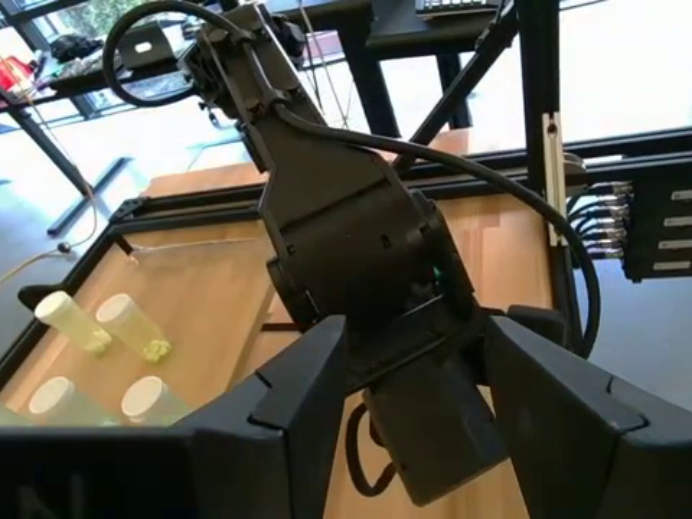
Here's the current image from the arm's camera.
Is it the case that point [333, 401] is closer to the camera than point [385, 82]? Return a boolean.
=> True
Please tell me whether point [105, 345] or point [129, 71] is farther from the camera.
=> That's point [129, 71].
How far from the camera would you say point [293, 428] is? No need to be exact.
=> That's 0.06 m.
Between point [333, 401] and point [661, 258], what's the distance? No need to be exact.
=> Roughly 0.69 m in a straight line.
